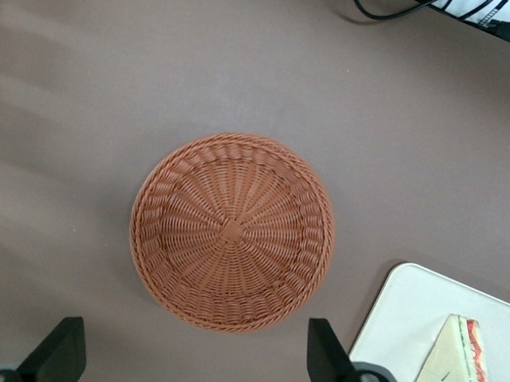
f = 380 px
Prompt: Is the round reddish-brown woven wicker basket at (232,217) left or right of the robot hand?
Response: right

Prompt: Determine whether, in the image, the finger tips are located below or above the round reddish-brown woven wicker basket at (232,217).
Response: below

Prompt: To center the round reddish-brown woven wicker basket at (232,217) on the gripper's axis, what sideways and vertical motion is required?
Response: 2.2 centimetres to the right / 3.9 centimetres down

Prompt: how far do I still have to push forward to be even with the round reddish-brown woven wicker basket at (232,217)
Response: roughly 41.4 centimetres

